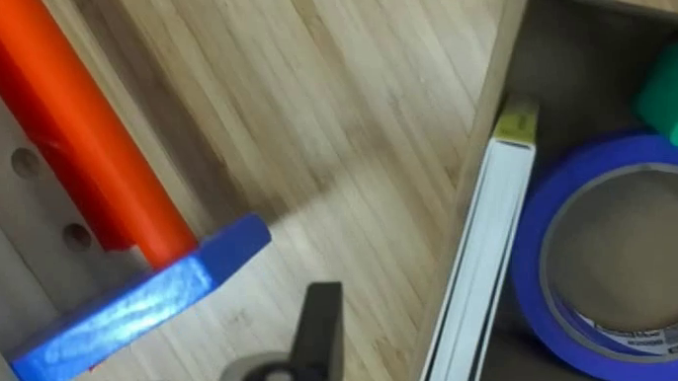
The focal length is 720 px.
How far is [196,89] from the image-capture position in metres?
0.331

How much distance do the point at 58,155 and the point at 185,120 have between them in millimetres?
62

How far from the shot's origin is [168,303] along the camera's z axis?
252 mm

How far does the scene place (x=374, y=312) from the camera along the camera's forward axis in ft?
1.098

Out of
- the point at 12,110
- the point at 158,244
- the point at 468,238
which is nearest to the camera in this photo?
the point at 468,238

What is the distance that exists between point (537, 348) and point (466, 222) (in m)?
0.122

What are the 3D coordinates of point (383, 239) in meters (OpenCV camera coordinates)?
(0.020, 0.022, 0.325)

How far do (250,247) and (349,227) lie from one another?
0.059 metres

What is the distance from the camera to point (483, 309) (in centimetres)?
20.9

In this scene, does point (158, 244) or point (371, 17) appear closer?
point (158, 244)

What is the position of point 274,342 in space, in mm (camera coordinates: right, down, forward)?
(-31, 74, 353)

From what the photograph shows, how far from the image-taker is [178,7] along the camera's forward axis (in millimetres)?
324

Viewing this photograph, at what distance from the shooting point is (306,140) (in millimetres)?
323

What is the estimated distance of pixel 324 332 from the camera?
0.132 metres

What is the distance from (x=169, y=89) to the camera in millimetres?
334

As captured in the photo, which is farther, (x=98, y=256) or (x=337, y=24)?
(x=98, y=256)

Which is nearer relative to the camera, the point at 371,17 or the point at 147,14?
the point at 371,17

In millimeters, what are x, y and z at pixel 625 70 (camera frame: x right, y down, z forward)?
(113, -48, 280)

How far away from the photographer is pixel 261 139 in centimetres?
32.9

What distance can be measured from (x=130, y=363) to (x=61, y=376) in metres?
0.128

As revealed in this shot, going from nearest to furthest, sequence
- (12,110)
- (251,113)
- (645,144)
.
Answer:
1. (645,144)
2. (251,113)
3. (12,110)

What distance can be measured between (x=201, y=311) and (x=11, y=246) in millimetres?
96

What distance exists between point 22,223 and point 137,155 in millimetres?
110
